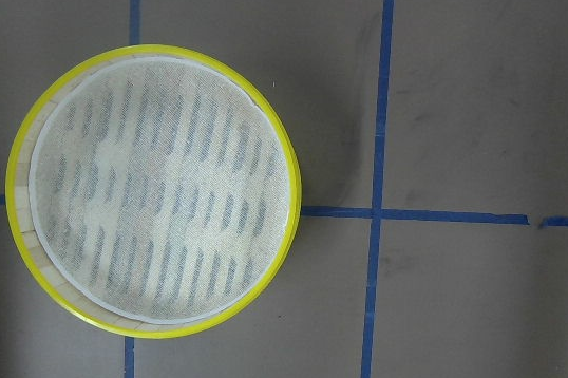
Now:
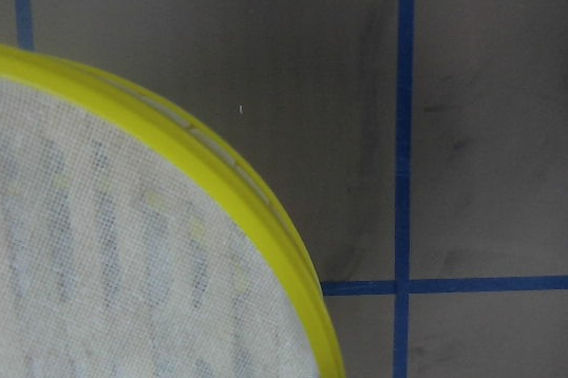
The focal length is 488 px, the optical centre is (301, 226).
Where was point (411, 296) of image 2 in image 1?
[382, 220]
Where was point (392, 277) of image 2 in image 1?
[370, 206]
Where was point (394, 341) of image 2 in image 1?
[369, 252]
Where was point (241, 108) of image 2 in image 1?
[274, 83]
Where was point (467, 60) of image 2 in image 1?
[426, 61]
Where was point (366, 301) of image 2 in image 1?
[351, 222]
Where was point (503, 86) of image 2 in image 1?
[450, 79]
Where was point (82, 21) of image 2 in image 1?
[173, 20]
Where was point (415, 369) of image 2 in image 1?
[382, 273]
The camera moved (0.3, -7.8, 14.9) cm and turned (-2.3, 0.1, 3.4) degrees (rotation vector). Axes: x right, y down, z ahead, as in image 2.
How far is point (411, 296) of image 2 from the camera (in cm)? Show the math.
In image 1: (382, 220)
Lens distortion: small
Corrected for the turn = (382, 220) rotated by (2.3, -0.1, -3.4) degrees = (380, 196)
Disparity in y = 196 − 296 = -100 px
Pixels from centre = 196 − 226 = -30 px
Depth = (focal length × move down − pixels from centre × move ahead) / disparity = (488 × (-7.8) − (-30) × 14.9) / (-100) = (-3806.4 − (-447)) / (-100) = -3359.4 / (-100) = 33.6 cm
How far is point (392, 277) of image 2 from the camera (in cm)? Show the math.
In image 1: (370, 206)
Lens distortion: small
Corrected for the turn = (370, 206) rotated by (2.3, -0.1, -3.4) degrees = (367, 182)
Disparity in y = 182 − 277 = -95 px
Pixels from centre = 182 − 226 = -44 px
Depth = (focal length × move down − pixels from centre × move ahead) / disparity = (488 × (-7.8) − (-44) × 14.9) / (-95) = (-3806.4 − (-655.6)) / (-95) = -3150.8 / (-95) = 33.2 cm
